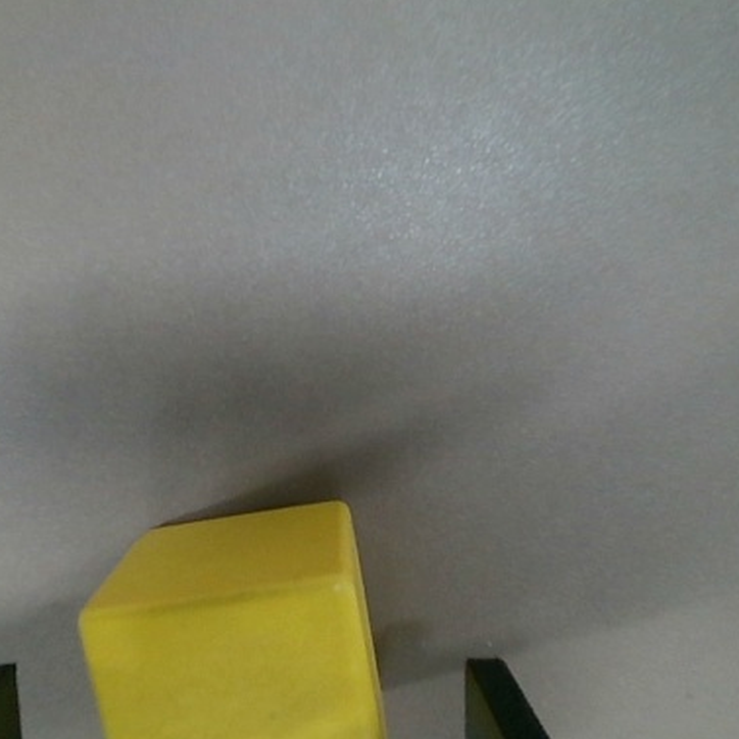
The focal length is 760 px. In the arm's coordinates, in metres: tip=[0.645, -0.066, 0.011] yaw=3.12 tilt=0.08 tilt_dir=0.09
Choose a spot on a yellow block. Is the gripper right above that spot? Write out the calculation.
Yellow block: pixel (224, 632)
Where the gripper would land: (243, 675)
Error right in the image ≈ 0.001 m
Error up in the image ≈ 0.021 m
Image right, in the arm's axes = (cos(yaw), sin(yaw)) = (cos(3.12), sin(3.12)) = (-1.000, 0.022)
Image up, in the arm's axes = (-sin(yaw), cos(yaw)) = (-0.022, -1.000)
Move = error right × image right + error up × image up = 0.001 × (-1.000, 0.022) + 0.021 × (-0.022, -1.000) = (-0.001, -0.021) m
Goal = tip + move = (0.645, -0.066) + (-0.001, -0.021) = (0.644, -0.087) m
Length of the move = √((-0.001)² + (-0.021)²) = 0.021 m
Lined up (within 0.02 m)? 0.021 ≥ 0.02, so no
